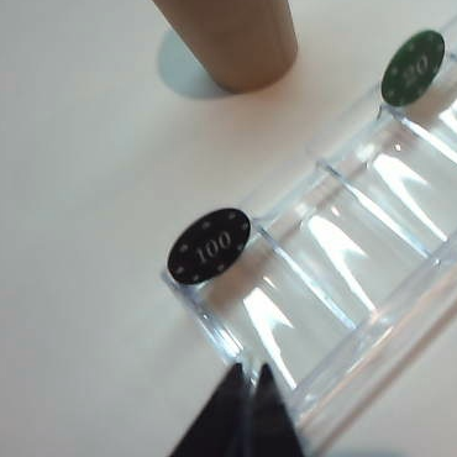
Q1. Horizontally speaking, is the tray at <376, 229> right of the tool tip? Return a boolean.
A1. true

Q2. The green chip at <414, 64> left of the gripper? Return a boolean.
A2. false

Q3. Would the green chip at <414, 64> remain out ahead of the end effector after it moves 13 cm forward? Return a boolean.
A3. true

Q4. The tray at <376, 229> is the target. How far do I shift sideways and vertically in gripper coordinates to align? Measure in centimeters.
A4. 3.9 cm right; 6.3 cm down

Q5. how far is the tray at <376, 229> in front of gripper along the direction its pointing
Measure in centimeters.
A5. 13.2 cm

